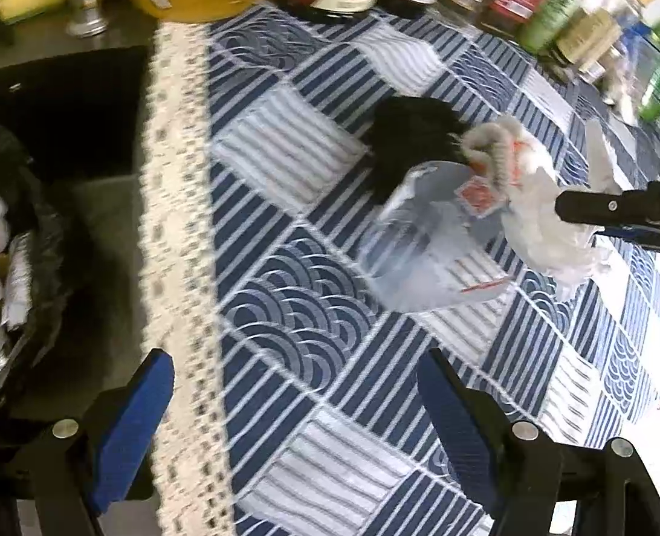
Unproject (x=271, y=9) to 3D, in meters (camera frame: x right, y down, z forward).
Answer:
(-0.045, -0.218, 0.257)

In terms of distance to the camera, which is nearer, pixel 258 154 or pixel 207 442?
pixel 207 442

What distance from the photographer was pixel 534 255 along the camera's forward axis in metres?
0.195

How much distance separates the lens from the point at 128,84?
0.802 ft

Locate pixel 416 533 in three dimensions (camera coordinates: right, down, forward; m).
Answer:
(0.058, 0.165, 0.185)

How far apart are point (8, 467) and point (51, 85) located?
0.299 m

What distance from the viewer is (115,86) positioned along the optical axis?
24.2 cm

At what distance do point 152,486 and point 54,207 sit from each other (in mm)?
211

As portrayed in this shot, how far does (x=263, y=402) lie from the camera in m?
0.183

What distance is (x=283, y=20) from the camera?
258 millimetres

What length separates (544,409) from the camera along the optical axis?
0.237 m

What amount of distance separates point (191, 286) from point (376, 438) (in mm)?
133

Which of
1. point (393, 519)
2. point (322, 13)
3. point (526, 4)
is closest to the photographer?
point (393, 519)

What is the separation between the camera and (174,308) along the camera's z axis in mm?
180

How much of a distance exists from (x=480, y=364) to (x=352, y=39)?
275mm

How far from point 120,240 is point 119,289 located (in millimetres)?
53

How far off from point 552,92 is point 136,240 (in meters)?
0.468

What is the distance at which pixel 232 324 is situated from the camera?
0.189 metres

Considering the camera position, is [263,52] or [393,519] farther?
[263,52]

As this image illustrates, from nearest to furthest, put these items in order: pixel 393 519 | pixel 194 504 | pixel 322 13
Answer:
pixel 194 504 → pixel 393 519 → pixel 322 13

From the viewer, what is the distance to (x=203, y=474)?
0.162 metres

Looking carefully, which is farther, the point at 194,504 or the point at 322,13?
the point at 322,13

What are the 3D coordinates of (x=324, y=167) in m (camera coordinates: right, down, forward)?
(-0.003, -0.064, 0.231)
